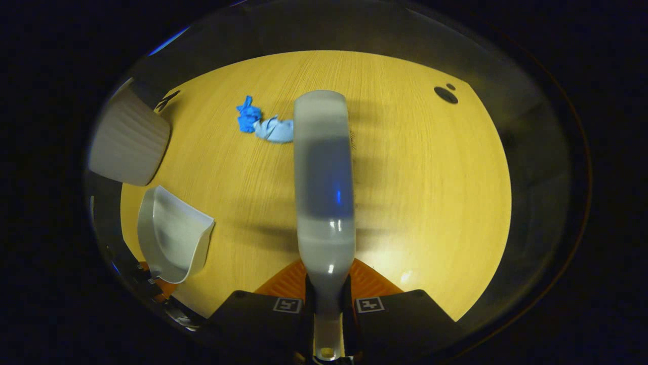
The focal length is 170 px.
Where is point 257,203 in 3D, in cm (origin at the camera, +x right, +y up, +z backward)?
(-8.4, -2.4, -18.7)

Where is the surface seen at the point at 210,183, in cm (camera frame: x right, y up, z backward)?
(-16.9, 0.4, -19.5)

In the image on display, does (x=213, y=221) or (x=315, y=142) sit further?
(x=213, y=221)

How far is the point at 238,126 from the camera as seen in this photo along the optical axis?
0.211m

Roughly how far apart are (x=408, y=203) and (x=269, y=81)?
0.323 m

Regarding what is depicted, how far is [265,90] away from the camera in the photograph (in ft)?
0.731

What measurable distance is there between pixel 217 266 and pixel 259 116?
0.861 feet

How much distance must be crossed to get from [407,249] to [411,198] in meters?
0.073

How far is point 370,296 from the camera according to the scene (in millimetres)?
70

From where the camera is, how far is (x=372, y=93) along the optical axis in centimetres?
20.9

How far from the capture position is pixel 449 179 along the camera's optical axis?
0.180 meters

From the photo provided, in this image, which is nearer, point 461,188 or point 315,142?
point 315,142

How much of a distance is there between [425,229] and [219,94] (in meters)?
0.461

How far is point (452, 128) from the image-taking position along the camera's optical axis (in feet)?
0.631

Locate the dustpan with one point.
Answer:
[172, 241]

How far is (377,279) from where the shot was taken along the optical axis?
0.089m

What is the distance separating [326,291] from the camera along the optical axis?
88 millimetres

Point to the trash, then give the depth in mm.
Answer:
[266,125], 177 mm

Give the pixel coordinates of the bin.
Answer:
[129, 147]
